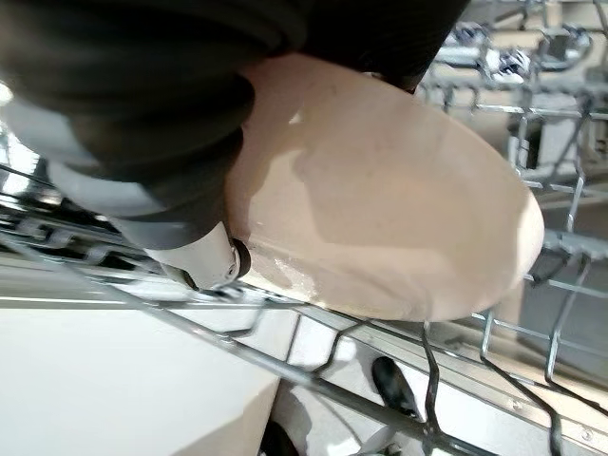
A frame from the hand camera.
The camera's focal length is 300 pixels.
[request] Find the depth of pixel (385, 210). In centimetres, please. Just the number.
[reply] 10.1
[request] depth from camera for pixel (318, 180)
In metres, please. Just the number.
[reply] 0.087
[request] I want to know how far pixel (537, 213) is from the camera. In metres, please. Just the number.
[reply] 0.111
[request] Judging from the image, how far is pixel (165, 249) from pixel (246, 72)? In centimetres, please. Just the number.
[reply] 4.9
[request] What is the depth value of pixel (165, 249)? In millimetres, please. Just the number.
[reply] 80
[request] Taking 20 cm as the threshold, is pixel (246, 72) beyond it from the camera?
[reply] no
